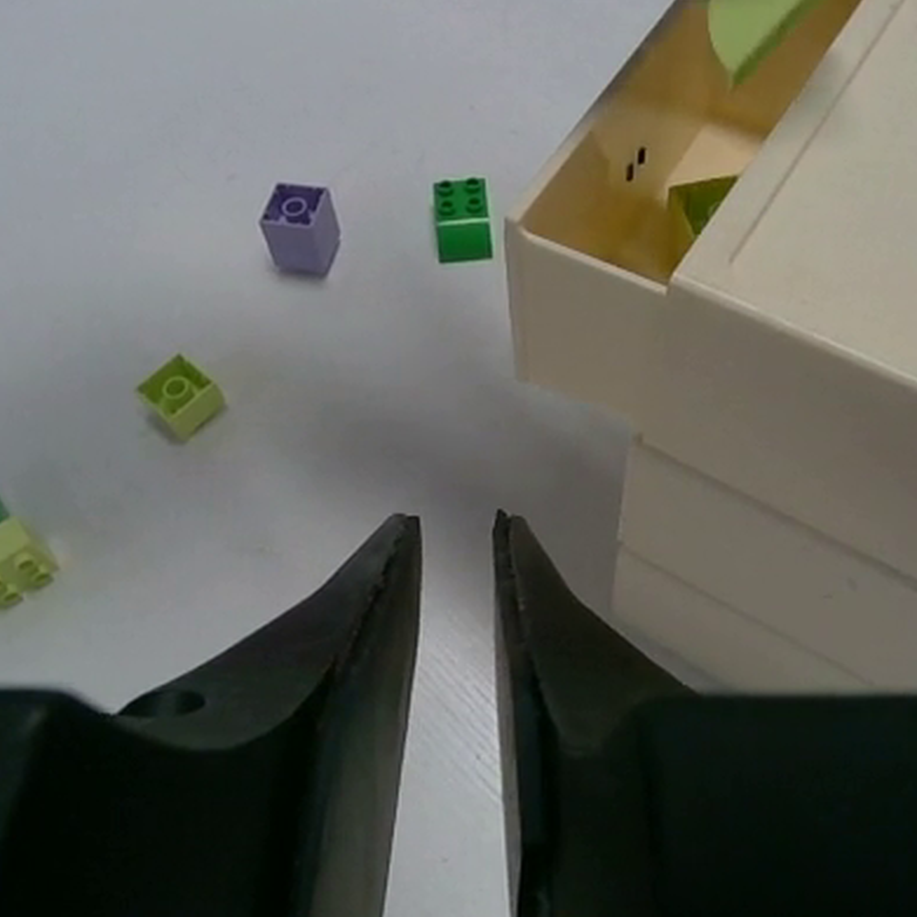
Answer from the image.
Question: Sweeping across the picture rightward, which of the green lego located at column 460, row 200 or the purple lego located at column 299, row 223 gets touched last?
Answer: the green lego

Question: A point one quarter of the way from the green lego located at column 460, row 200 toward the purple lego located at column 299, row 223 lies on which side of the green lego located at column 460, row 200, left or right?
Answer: left

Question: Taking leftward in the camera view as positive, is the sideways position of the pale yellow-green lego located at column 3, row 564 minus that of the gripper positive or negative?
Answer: positive

